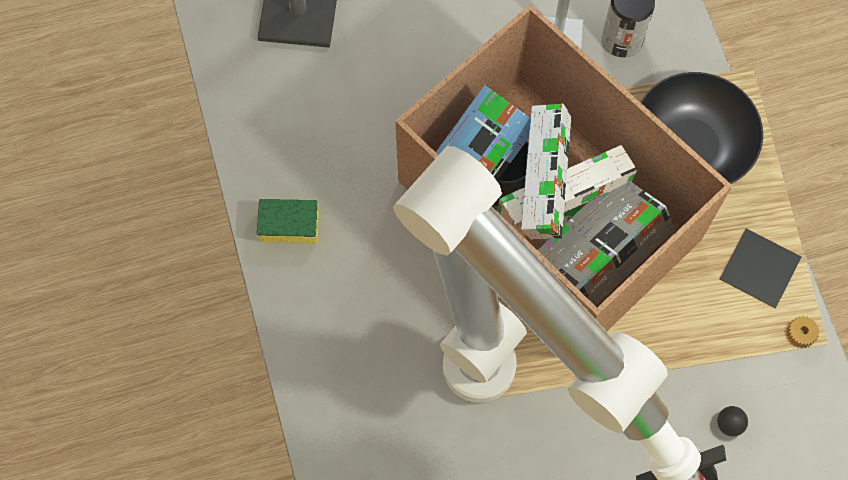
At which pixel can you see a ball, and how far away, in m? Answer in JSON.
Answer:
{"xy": [732, 421], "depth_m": 1.892}

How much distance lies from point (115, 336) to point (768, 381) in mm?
1323

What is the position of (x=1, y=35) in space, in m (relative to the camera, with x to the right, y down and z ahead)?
(-0.902, -0.437, 2.907)

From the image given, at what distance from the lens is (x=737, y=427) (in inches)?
74.50

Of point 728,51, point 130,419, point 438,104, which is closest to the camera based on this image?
point 438,104

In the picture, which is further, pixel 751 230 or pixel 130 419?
pixel 130 419

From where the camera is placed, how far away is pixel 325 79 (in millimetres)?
2114

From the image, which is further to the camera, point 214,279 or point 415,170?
point 214,279

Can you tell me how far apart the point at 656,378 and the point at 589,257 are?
370 mm

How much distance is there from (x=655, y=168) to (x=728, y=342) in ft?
0.900

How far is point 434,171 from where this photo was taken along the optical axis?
1430mm

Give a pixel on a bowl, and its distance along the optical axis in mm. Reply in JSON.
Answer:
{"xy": [710, 120], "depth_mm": 2082}

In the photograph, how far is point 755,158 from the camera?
6.600 feet

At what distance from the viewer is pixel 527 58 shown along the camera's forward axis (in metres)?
2.031

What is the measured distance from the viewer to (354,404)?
1943mm

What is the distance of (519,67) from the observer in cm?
206.2

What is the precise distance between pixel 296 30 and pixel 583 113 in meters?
0.471

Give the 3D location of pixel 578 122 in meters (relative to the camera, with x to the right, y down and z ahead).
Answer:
(0.233, -0.177, 2.051)

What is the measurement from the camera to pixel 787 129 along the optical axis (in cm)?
283.2
